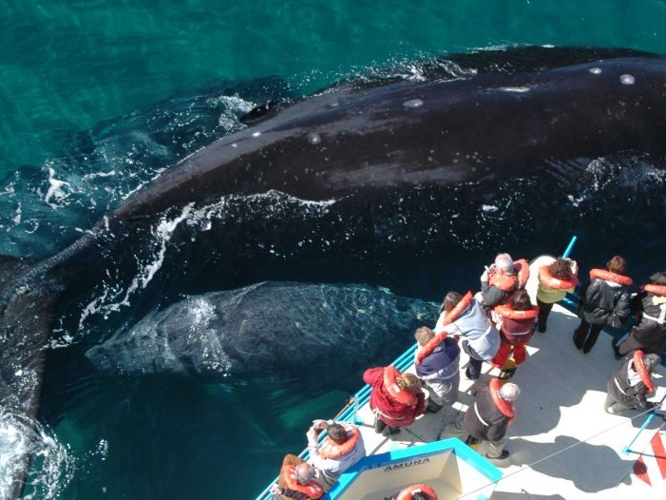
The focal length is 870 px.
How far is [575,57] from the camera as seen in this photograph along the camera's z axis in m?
15.2

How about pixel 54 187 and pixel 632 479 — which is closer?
pixel 632 479

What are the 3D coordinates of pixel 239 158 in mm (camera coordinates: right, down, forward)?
(-1415, -1396, 13252)

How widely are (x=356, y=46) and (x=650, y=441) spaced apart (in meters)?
9.64

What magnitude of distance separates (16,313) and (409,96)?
6781 millimetres

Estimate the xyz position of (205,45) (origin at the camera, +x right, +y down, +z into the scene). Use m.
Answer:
(-2.55, -4.11, 17.51)

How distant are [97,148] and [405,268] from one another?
19.5 ft

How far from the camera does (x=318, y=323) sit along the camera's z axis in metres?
13.7

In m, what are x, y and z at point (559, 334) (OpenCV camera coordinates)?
(3.34, 1.24, 12.72)

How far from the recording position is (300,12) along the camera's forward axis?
17997 mm

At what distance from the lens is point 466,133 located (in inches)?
529

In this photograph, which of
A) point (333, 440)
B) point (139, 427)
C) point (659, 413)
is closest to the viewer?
point (333, 440)

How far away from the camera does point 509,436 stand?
1149 centimetres

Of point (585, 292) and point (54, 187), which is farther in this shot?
point (54, 187)

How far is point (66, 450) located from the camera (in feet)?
43.9

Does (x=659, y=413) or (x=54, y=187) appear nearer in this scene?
(x=659, y=413)

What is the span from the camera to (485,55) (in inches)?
613

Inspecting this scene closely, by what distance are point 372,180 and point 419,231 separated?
1215 millimetres

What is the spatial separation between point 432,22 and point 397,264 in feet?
20.4

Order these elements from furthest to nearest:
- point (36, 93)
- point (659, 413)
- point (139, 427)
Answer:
1. point (36, 93)
2. point (139, 427)
3. point (659, 413)

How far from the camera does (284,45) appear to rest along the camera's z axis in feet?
57.5

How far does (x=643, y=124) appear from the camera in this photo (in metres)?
14.0

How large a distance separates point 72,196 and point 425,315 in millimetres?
6196
